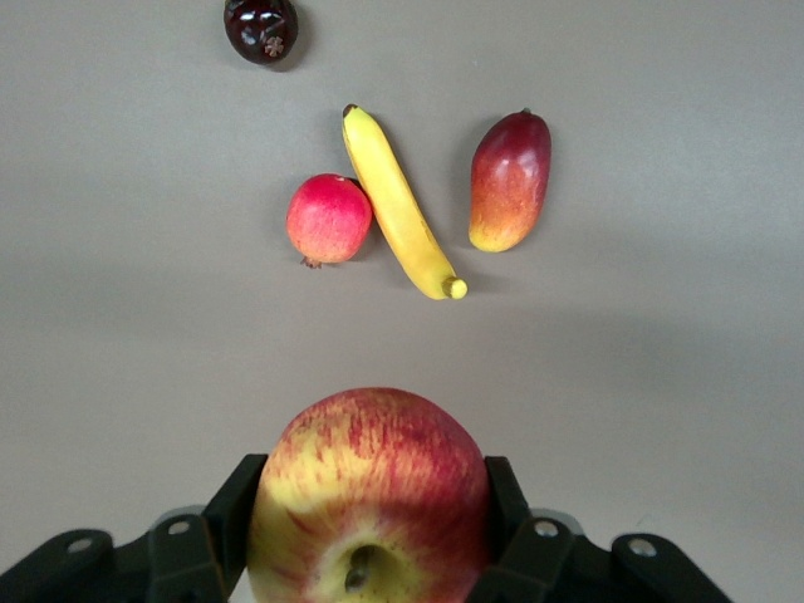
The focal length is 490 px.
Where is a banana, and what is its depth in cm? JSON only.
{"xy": [403, 225], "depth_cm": 43.9}
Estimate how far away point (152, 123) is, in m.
0.471
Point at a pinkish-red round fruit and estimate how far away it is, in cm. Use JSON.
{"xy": [328, 222], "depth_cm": 41.3}
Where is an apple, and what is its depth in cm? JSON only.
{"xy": [369, 514], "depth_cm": 12.5}
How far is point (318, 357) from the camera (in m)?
0.520
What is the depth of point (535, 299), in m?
0.487
